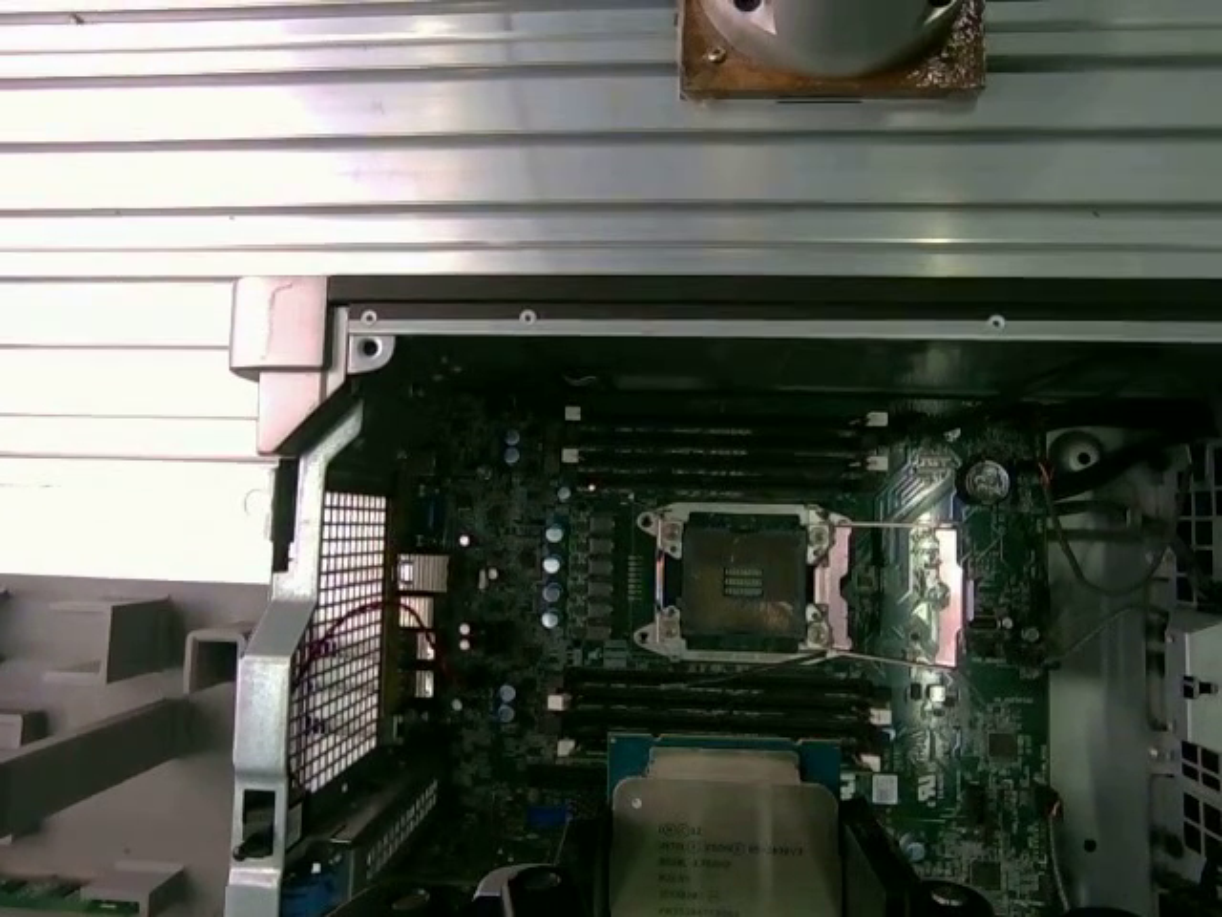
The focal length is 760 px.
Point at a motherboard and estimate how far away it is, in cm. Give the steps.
Pixel: (795, 568)
Edge pixels: (409, 636), (1040, 660)
Span in pixels = √((1040 - 409)² + (660 - 636)²) = 631 px
Real span ≈ 29.2 cm
Depth = focal length × real span / span in pixels = 760 × 29.2 / 631 = 35.2 cm
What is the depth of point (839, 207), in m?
0.39
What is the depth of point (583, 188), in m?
0.40
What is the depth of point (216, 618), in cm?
39.3
